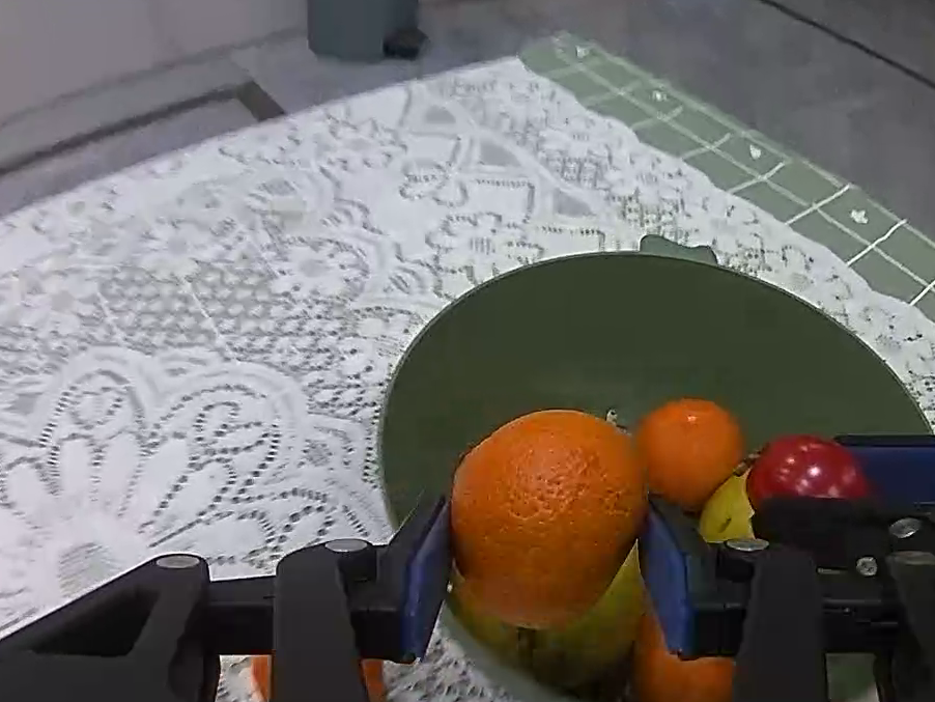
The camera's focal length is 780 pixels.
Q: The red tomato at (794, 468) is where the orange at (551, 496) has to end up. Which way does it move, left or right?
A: Right.
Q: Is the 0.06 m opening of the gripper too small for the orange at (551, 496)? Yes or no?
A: No.
